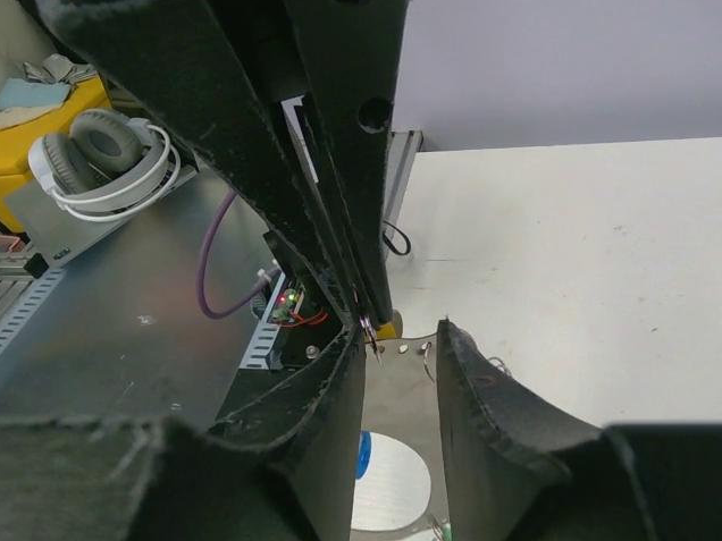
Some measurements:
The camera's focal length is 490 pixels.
In terms of distance to the camera, between the spot at <127, 238> and the spot at <710, 51> the larger belongs to the spot at <127, 238>.
The segment joining the spot at <75, 193> and the spot at <492, 351> has a length of 65.5cm.
Seen from the camera, the spot at <713, 366> lies at a depth of 37.9cm.
The spot at <75, 193> appears at a camera distance of 76.2cm.
From the viewpoint of this photo, the spot at <308, 424> is 7.5cm away.
The distance from the camera to the spot at <492, 351> is 44.9cm.
Looking through the camera, the spot at <361, 134> is about 10.9cm away.
